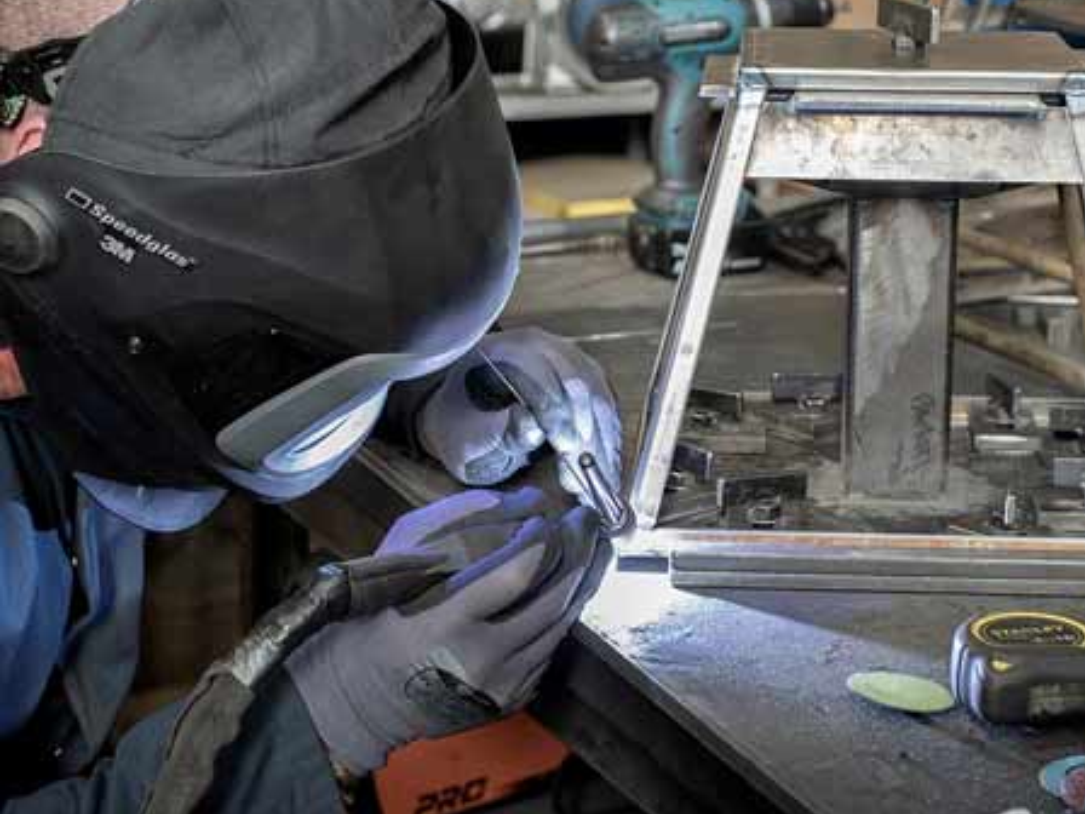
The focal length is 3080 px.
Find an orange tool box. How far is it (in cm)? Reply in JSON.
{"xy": [463, 771], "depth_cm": 240.9}
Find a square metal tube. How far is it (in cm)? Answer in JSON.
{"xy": [899, 345], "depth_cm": 190.9}
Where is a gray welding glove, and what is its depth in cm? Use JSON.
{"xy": [454, 628], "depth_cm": 179.4}
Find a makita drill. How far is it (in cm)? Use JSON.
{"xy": [681, 110], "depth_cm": 256.3}
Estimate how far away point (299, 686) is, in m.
1.81
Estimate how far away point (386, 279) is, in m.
1.69
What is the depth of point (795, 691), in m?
1.76
